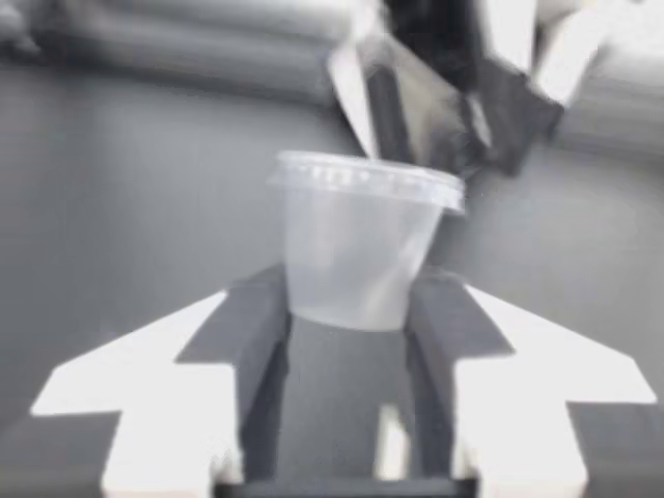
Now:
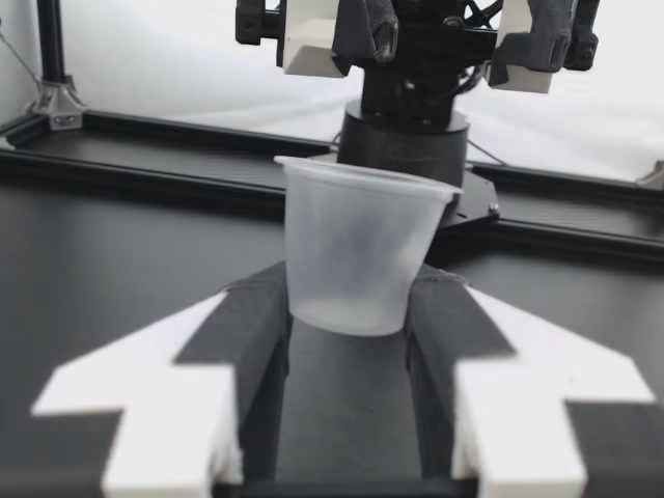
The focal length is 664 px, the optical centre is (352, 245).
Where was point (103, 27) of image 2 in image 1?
out of view
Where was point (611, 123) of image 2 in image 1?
out of view
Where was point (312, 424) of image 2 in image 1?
[359, 339]
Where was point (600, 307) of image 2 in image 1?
[649, 222]
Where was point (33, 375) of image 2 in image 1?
[82, 285]
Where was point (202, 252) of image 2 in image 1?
[241, 160]
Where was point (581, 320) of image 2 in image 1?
[630, 235]
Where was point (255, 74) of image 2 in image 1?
out of view
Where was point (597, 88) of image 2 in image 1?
out of view
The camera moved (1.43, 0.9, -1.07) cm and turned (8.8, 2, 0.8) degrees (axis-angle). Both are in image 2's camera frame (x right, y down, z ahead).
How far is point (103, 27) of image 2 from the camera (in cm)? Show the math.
Match in image 1: out of view, so can't triangulate
Estimated depth ≈ 83.5 cm
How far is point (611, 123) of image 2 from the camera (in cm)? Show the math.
Match in image 1: out of view, so can't triangulate
Estimated depth ≈ 84.6 cm
